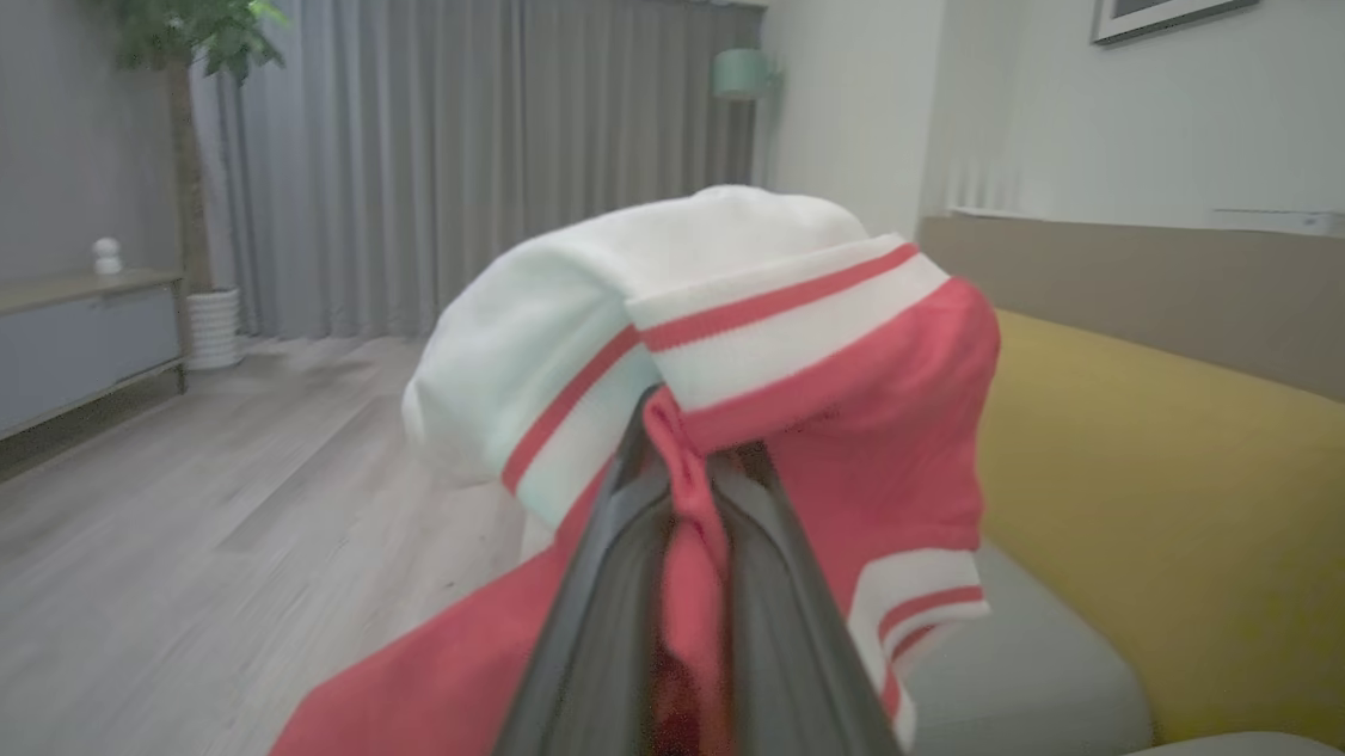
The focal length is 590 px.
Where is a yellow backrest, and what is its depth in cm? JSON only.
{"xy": [1210, 503], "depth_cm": 67.4}
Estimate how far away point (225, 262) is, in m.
3.014
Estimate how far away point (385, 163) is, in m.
3.217
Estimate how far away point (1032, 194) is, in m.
1.717
